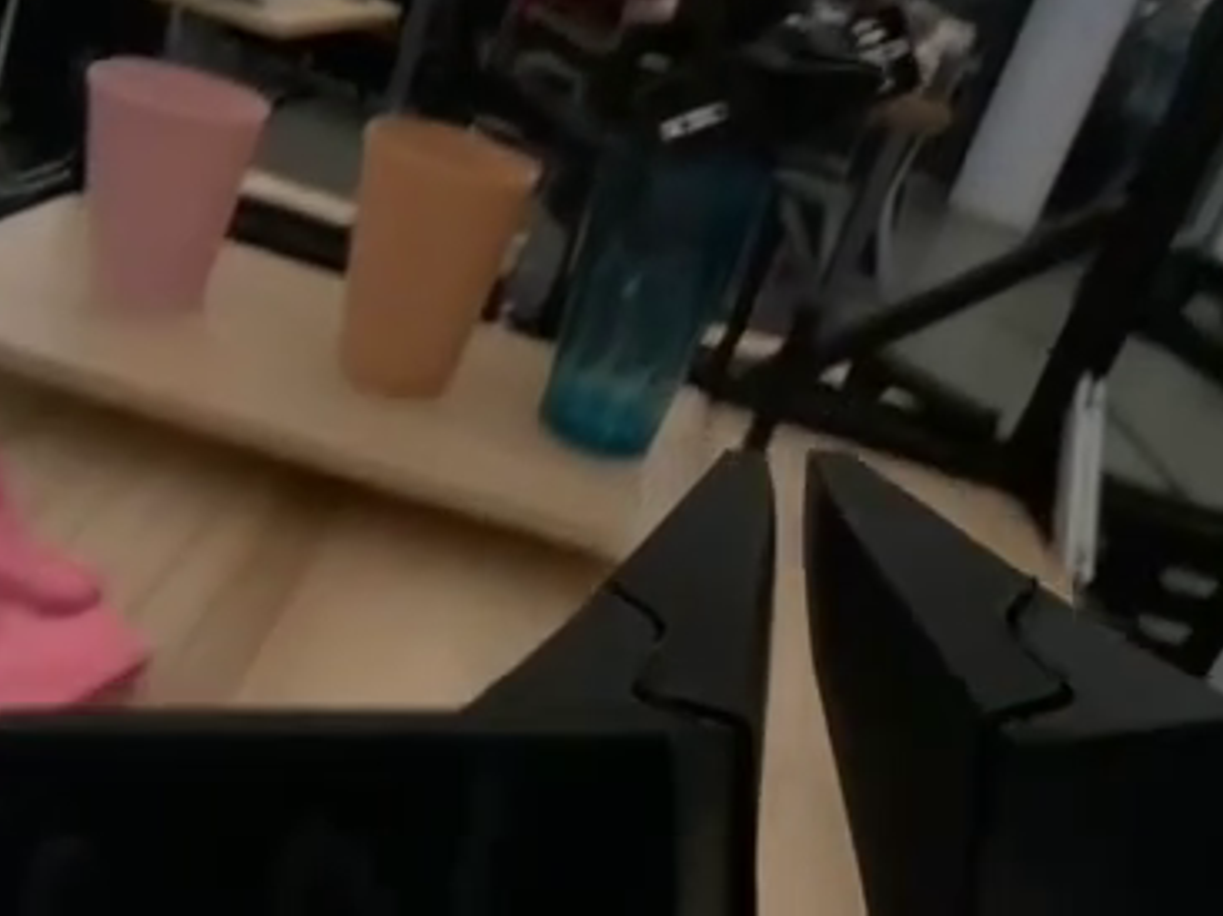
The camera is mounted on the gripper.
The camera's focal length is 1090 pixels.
Q1. Putting the pink cup @ 175,118 into the spot the orange-brown cup @ 449,182 currently occupies means moving it which way in the image, left or right?
A1. right

Q2. To reach the pink cup @ 175,118 starting at the orange-brown cup @ 449,182, which would be the wrong way to move in the image, left or right?
A2. right

